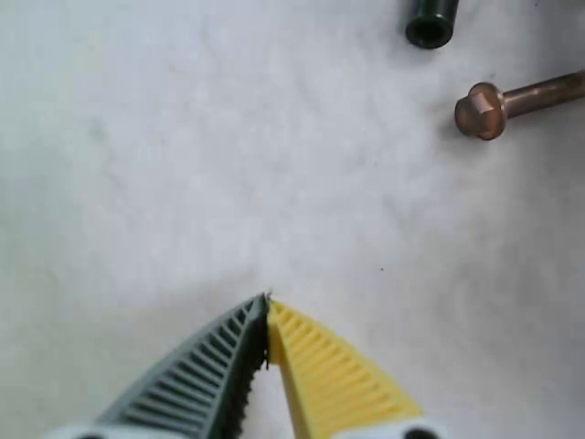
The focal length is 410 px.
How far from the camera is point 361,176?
157 mm

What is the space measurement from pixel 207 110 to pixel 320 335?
0.338 feet

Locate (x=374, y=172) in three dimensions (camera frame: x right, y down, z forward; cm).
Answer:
(3.1, -1.8, 15.7)

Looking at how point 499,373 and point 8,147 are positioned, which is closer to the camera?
point 499,373

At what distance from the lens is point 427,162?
0.157 meters

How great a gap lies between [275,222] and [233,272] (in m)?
0.024

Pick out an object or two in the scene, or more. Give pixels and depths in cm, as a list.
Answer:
- bolt [512, 100]: 15.2 cm

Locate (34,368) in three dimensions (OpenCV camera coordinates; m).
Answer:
(-0.090, 0.051, 0.144)

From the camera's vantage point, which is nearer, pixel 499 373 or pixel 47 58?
pixel 499 373

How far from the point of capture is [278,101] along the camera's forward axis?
6.55 inches

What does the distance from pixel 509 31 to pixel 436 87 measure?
1.58 inches

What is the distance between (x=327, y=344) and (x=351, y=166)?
0.075 meters

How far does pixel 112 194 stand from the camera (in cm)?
15.9

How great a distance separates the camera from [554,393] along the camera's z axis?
135 millimetres

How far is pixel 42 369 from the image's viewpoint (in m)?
0.144

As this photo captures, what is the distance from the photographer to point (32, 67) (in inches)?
6.90

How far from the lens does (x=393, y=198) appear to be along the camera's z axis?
15.4 cm
